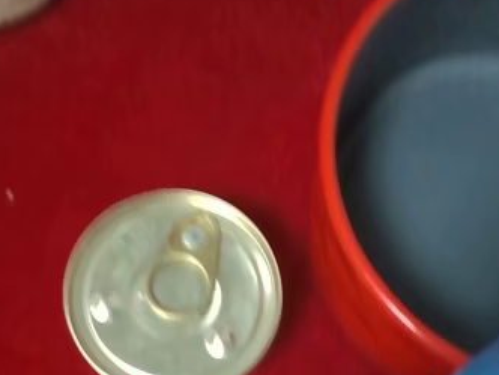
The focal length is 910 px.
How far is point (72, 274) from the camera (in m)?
0.282
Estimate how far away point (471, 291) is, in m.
0.310
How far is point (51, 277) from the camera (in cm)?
31.5
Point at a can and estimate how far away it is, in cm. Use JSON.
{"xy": [173, 285], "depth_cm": 28.2}
